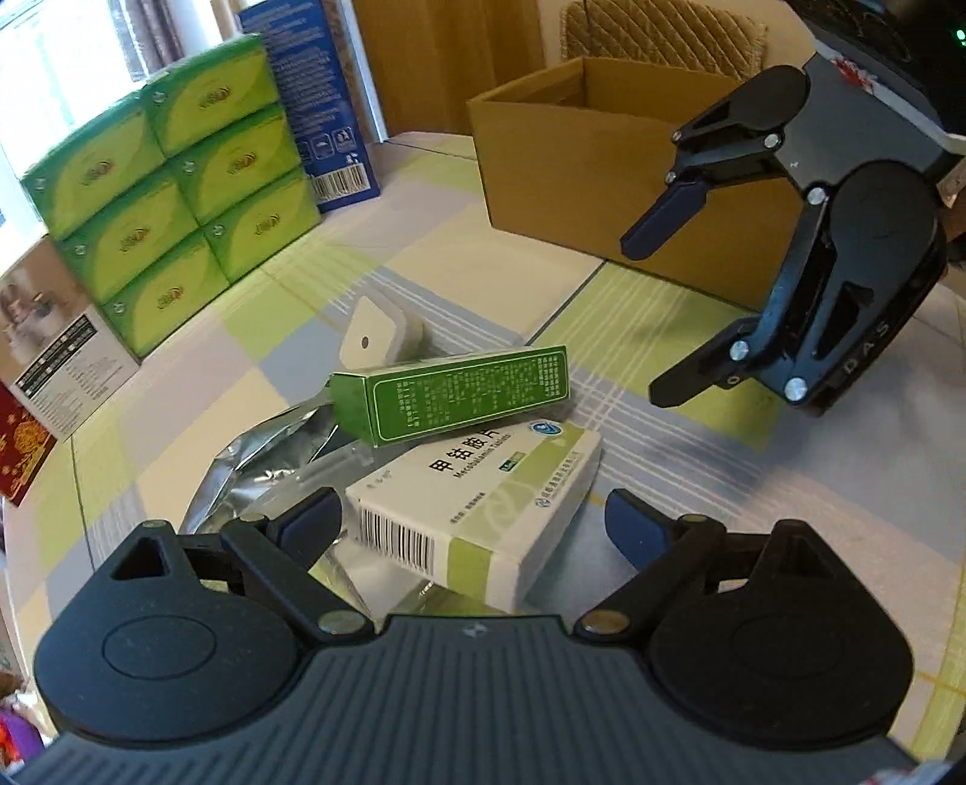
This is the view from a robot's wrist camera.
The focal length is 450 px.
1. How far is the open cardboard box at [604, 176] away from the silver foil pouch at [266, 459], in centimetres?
29.0
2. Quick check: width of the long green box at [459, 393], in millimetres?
33
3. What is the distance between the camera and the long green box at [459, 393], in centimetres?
20.5
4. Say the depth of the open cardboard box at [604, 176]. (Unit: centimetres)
29.4
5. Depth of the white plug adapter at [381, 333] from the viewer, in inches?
10.6
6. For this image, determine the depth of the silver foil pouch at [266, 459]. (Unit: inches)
8.8
